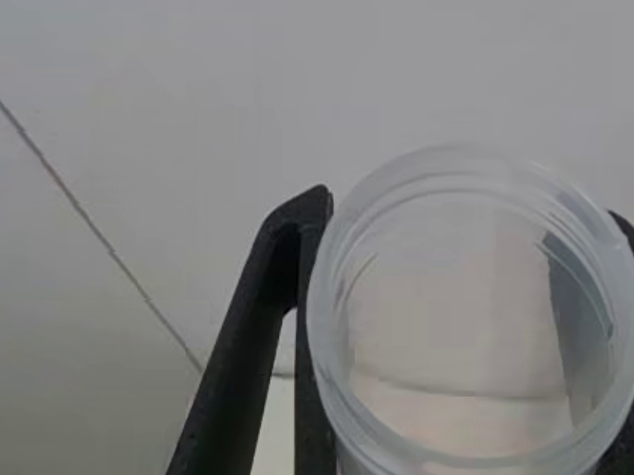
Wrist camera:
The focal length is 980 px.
In the real scene, point <133, 359> and point <352, 144> are separated by 25.7 centimetres, point to point.
In this image, the depth of point <352, 144> is roughly 33.9 centimetres.
The distance from the camera to point <133, 359> is 54.7 centimetres.
Relative to the camera, point <381, 142> sits at a depth of 33.5 centimetres.
The actual distance between point <381, 142> and point <204, 299> is close to 16.3 centimetres.
